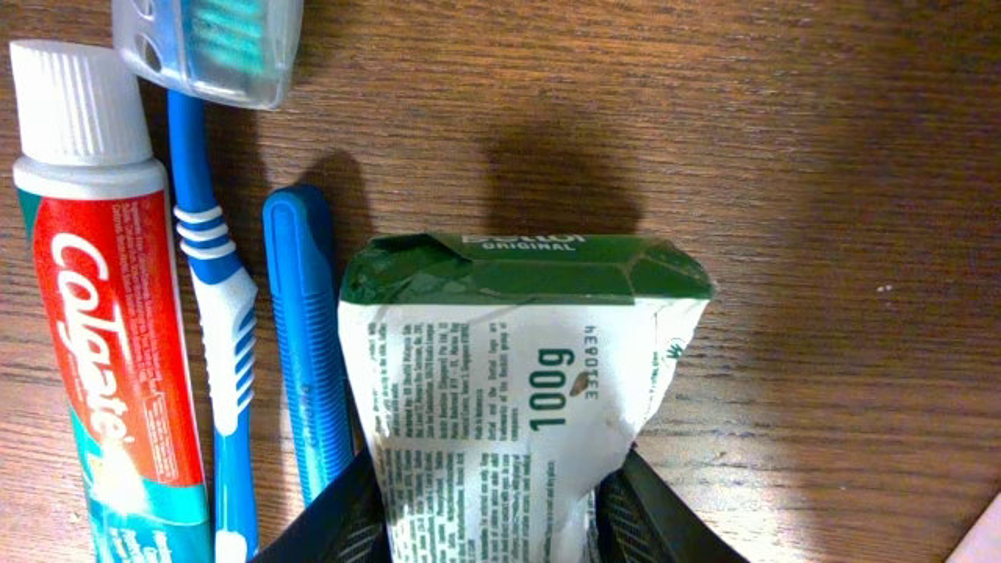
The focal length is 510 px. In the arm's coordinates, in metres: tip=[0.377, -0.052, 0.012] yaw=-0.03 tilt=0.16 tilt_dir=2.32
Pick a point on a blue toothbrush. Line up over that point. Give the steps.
Blue toothbrush: at (211, 282)
Spot straight below the gripper: (496, 462)
Offset right in the image ≈ -0.058 m
Offset up in the image ≈ 0.030 m
Image right, in the arm's axes = (cos(yaw), sin(yaw)) = (cos(-0.03), sin(-0.03)) = (1.000, -0.030)
Image up, in the arm's axes = (-sin(yaw), cos(yaw)) = (0.030, 1.000)
Move = offset right × image right + offset up × image up = -0.058 × (1.000, -0.030) + 0.030 × (0.030, 1.000) = (-0.057, 0.032) m
New position = tip + move = (0.377, -0.052) + (-0.057, 0.032) = (0.320, -0.020) m
Length of the move = √((-0.057)² + 0.032²) = 0.065 m
Lined up before moving (within 0.02 m)? 0.065 ≥ 0.02, so no
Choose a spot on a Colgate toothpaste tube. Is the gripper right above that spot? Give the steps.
Colgate toothpaste tube: at (102, 344)
Spot straight below the gripper: (496, 462)
Offset right in the image ≈ -0.076 m
Offset up in the image ≈ 0.020 m
Image right, in the arm's axes = (cos(yaw), sin(yaw)) = (cos(-0.03), sin(-0.03)) = (1.000, -0.030)
Image up, in the arm's axes = (-sin(yaw), cos(yaw)) = (0.030, 1.000)
Move = offset right × image right + offset up × image up = -0.076 × (1.000, -0.030) + 0.020 × (0.030, 1.000) = (-0.075, 0.022) m
New position = tip + move = (0.377, -0.052) + (-0.075, 0.022) = (0.302, -0.030) m
Length of the move = √((-0.075)² + 0.022²) = 0.078 m
Lined up (within 0.02 m)? 0.078 ≥ 0.02, so no
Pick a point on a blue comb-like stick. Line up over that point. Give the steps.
Blue comb-like stick: at (313, 360)
Spot straight below the gripper: (496, 462)
Offset right in the image ≈ -0.038 m
Offset up in the image ≈ 0.014 m
Image right, in the arm's axes = (cos(yaw), sin(yaw)) = (cos(-0.03), sin(-0.03)) = (1.000, -0.030)
Image up, in the arm's axes = (-sin(yaw), cos(yaw)) = (0.030, 1.000)
Move = offset right × image right + offset up × image up = -0.038 × (1.000, -0.030) + 0.014 × (0.030, 1.000) = (-0.038, 0.015) m
New position = tip + move = (0.377, -0.052) + (-0.038, 0.015) = (0.339, -0.037) m
Length of the move = √((-0.038)² + 0.015²) = 0.041 m
Lined up before moving (within 0.02 m)? 0.041 ≥ 0.02, so no
